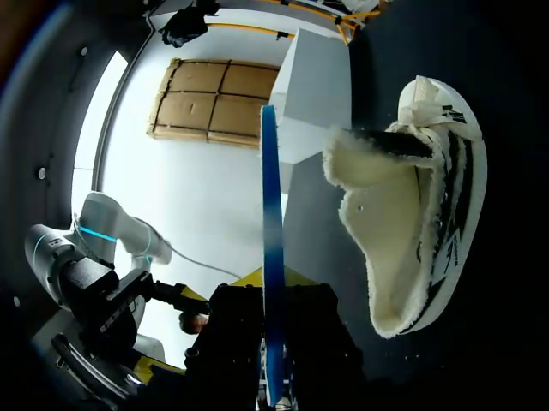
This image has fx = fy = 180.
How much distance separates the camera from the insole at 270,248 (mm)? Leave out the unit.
78
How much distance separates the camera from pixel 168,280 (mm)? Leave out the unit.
1393
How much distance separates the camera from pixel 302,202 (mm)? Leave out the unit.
544
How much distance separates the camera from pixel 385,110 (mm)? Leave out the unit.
220
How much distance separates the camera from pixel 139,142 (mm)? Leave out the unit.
1249
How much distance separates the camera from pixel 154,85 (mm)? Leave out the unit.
1209
